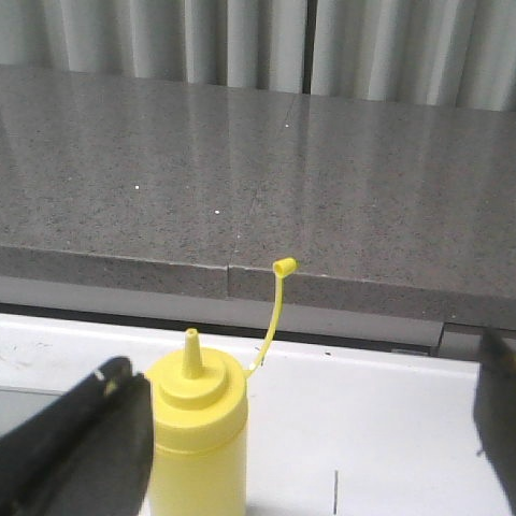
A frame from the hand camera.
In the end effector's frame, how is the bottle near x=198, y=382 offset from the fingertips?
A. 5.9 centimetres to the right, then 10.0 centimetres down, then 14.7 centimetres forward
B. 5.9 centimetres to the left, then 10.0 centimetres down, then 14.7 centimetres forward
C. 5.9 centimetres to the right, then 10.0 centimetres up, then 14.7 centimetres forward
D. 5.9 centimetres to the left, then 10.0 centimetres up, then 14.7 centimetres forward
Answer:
B.
